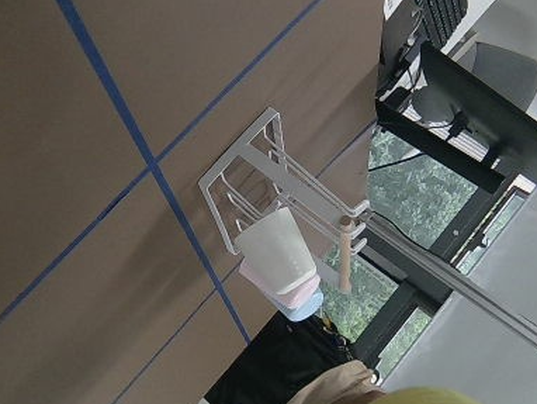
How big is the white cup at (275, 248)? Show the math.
Physical size ~ 8.4 cm
Opposite edges: (259, 221), (298, 285)
Size in the image = sqrt((298 - 259)**2 + (285 - 221)**2) = 75 px
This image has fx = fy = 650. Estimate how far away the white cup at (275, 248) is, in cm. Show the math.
Depth = focal length * physical size / size in the image = 650 * 8.4 / 75 = 72.8 cm
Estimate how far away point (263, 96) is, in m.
0.761
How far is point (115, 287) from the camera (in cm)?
75.5
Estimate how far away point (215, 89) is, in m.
0.667
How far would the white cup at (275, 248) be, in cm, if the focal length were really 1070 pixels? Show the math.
Depth = focal length * physical size / size in the image = 1070 * 8.4 / 75 = 119.8 cm
